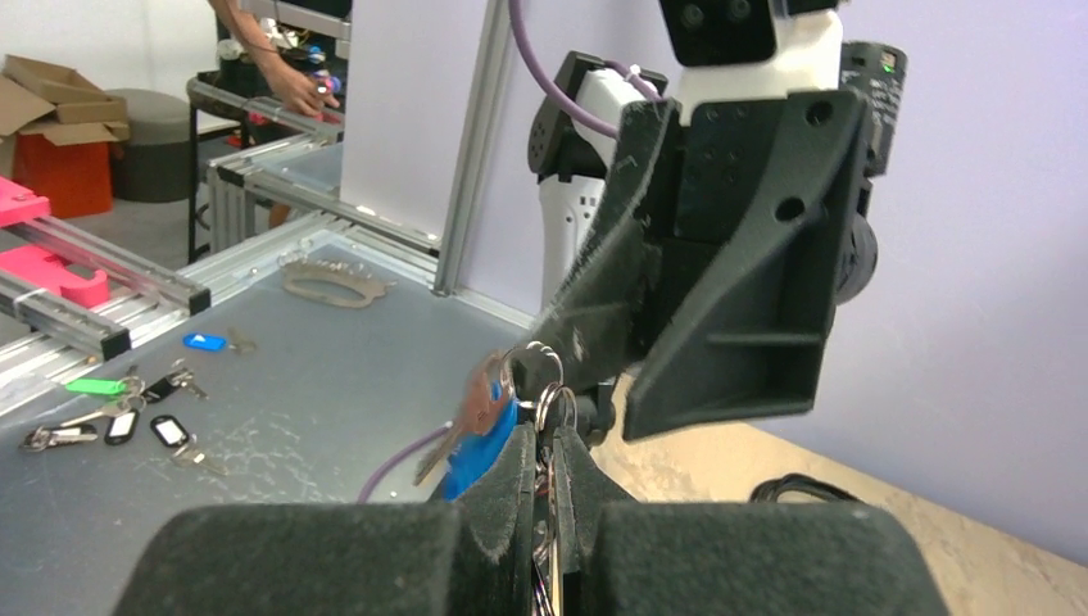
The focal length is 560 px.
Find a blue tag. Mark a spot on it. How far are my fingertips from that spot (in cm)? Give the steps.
Where the fingertips would meet: at (545, 452), depth ≈ 14.6 cm
Blue tag: at (198, 340), depth ≈ 64.8 cm
Forward = object depth − fingertip depth = 64.8 − 14.6 = 50.2 cm
Right of the fingertips ≈ -41.5 cm
Down from the fingertips ≈ -0.5 cm
Straight-line distance = √(forward² + right² + down²) = √(50.2² + (-41.5)² + (-0.5)²) = 65.1 cm
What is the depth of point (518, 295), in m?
0.871
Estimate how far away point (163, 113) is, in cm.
230.0
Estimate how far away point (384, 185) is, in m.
1.053
